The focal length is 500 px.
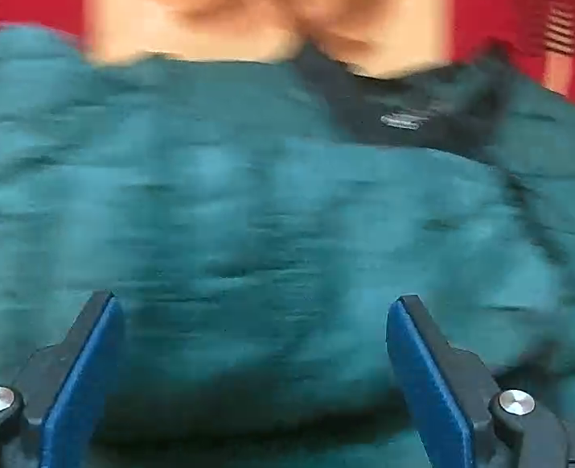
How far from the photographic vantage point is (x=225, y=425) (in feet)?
0.574

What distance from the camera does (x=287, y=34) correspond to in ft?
1.103

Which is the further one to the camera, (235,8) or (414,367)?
(235,8)

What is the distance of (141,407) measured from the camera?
16.5cm

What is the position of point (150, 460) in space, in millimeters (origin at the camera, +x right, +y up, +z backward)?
(-50, -86, -169)

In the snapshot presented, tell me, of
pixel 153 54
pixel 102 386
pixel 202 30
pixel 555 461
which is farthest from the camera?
pixel 202 30

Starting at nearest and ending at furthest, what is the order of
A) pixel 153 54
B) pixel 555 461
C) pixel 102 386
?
pixel 555 461, pixel 102 386, pixel 153 54

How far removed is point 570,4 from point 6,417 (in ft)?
1.553

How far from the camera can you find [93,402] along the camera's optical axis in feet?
0.300

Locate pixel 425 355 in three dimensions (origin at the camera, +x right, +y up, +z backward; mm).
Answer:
(28, -25, -96)

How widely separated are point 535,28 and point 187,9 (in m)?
0.287

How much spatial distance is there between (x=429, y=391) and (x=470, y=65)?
32.6 cm

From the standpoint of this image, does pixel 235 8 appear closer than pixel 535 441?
No

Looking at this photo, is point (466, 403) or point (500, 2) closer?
point (466, 403)

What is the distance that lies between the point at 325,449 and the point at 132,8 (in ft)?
0.995

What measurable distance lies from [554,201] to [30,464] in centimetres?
34.7

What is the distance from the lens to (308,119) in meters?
0.311

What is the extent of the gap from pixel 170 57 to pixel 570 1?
34.6cm

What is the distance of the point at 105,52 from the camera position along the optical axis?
0.323 meters

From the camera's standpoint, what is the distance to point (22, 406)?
72 mm

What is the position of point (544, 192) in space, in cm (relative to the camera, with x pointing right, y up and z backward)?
(18.4, 2.5, -32.1)

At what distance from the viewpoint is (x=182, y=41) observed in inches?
12.88

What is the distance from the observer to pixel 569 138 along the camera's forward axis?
0.344m
